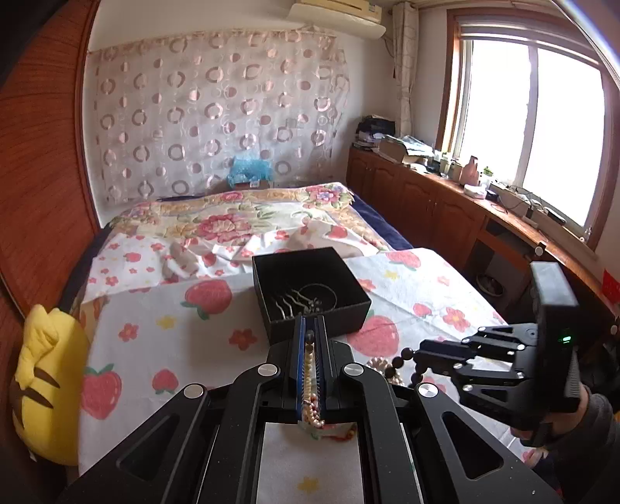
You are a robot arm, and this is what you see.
Prompt: How much extra depth does pixel (351, 249) have over the black box seen at (310, 287), in inches?
Response: About 18.0 inches

Prompt: Pixel (464, 231) is how far from the camera, in inches?
Response: About 47.6 inches

Prompt: what is distance of pixel (117, 164) to the camera
Measure in inches.
Response: About 54.6 inches

